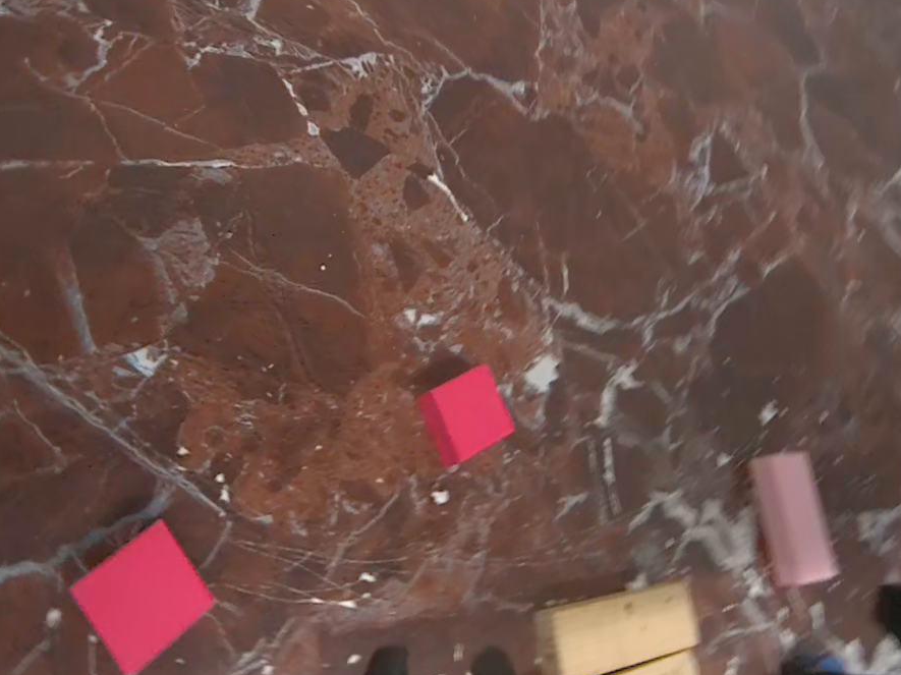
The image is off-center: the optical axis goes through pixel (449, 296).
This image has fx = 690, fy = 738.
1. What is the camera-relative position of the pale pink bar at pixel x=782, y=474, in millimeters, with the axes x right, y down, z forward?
(176, 86, 363)
